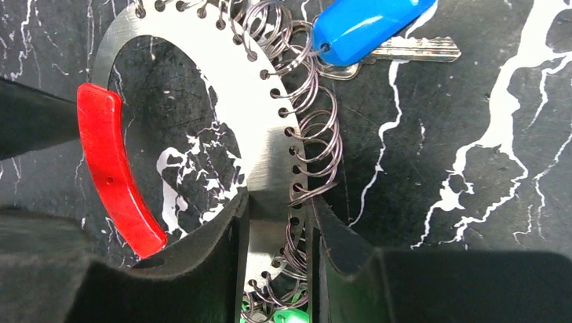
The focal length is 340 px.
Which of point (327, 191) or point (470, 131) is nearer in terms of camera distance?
point (470, 131)

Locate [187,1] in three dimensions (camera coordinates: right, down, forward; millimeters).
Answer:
(-37, -60, 128)

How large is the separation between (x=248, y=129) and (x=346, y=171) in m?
0.04

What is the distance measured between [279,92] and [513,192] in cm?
9.3

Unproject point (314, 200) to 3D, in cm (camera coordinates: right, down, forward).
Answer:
(1.1, 1.5, 13.2)

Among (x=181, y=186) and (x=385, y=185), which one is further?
(x=181, y=186)

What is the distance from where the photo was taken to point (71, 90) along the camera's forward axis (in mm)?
195

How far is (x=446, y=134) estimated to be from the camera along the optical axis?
0.12m

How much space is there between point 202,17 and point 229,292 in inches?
3.83

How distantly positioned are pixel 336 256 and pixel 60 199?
0.22 metres

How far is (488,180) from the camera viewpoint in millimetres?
121

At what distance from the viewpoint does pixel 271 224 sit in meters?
0.15

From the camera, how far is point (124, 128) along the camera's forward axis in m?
0.19

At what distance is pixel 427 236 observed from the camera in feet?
0.45

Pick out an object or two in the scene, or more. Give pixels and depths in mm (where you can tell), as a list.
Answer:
- blue-tagged silver key (374, 12): 113 mm
- keyring (253, 102)
- red plastic segment (115, 168): 146 mm

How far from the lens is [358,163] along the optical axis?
139mm

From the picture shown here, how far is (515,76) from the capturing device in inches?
4.27
